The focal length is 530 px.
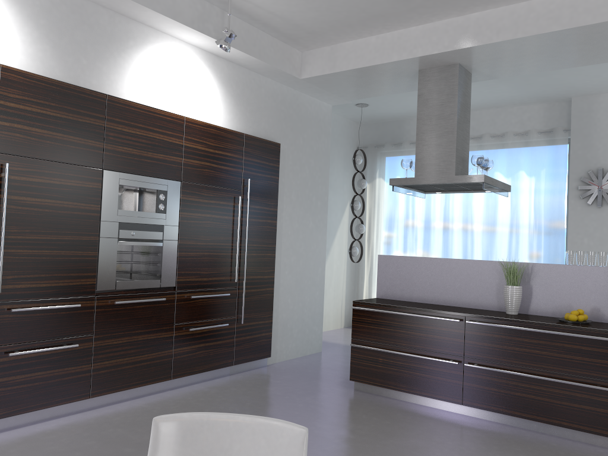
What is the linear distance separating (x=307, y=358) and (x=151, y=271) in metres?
2.54

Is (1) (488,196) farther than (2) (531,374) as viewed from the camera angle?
Yes

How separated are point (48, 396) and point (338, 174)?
576 centimetres

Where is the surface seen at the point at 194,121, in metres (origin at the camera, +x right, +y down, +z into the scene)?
(-1.02, -0.99, 4.91)

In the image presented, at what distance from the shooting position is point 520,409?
4120 mm

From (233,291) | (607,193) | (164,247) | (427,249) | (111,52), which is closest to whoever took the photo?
(111,52)

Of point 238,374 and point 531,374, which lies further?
point 238,374

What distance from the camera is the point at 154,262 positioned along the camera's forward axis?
15.0 ft

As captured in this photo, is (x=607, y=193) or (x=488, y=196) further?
(x=488, y=196)

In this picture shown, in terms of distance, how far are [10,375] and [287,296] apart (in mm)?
3162

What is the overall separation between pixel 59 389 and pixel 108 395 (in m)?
0.47

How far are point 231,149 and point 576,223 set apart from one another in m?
4.69

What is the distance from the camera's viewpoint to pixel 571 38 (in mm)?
4420

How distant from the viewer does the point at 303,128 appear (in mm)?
6387

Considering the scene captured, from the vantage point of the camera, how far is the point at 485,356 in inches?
169

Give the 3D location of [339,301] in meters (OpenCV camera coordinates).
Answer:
(0.58, 1.21, 8.72)

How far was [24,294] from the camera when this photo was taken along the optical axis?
12.1 feet

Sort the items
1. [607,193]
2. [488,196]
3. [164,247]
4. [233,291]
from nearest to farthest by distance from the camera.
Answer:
1. [164,247]
2. [233,291]
3. [607,193]
4. [488,196]

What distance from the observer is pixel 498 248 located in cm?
764

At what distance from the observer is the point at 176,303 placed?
15.7ft

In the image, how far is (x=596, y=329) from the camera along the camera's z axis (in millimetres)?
3838

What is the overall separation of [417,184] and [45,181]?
3.38 meters

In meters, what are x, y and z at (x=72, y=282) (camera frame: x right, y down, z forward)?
(-1.75, 0.41, 3.97)
